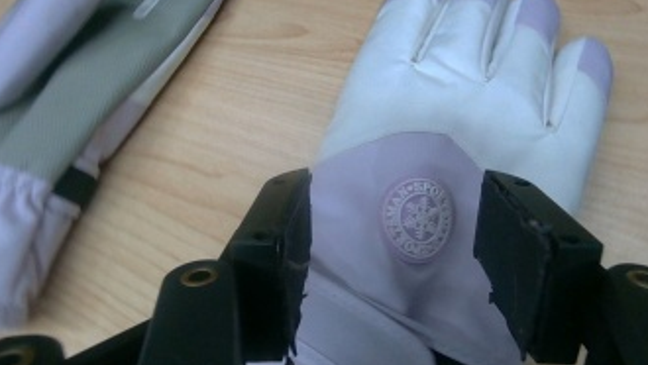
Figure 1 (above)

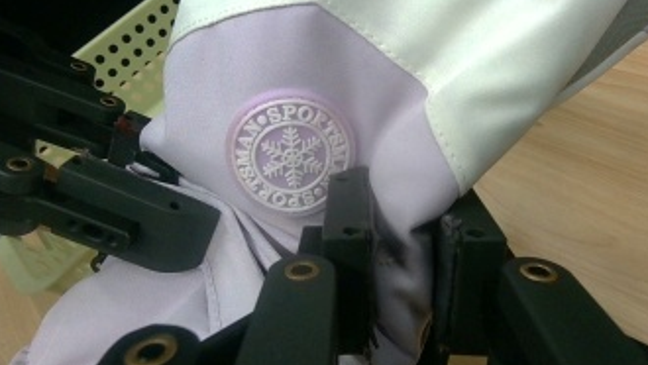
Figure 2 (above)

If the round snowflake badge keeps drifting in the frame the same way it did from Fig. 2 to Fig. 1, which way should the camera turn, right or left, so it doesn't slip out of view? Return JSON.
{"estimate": "right"}
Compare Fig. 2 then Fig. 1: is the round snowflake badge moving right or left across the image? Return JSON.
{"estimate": "right"}
